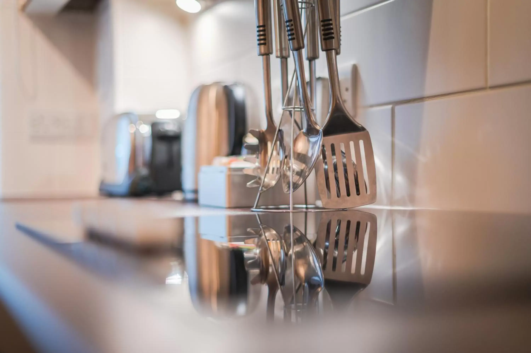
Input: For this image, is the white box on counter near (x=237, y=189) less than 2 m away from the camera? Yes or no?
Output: Yes.
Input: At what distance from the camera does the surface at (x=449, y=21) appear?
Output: Roughly 1.13 m.
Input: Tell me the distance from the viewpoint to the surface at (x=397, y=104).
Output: 1.22 m, roughly.
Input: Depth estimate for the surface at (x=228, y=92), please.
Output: Roughly 1.55 m from the viewpoint.
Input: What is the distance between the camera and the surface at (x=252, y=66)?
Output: 1.69 m or so.
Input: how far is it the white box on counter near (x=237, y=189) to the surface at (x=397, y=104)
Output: Roughly 0.30 m.
